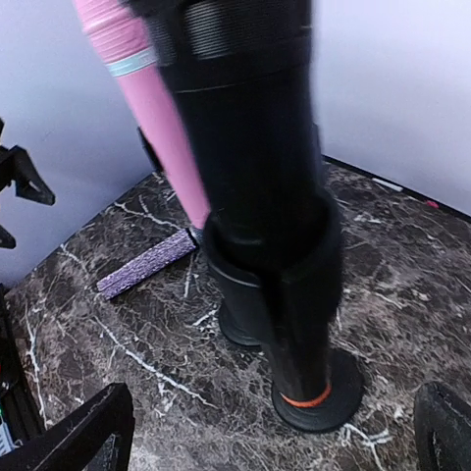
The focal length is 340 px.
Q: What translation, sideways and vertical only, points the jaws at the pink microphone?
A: left: 8.0 centimeters / up: 12.1 centimeters
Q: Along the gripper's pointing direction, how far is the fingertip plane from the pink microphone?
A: approx. 10.7 centimeters
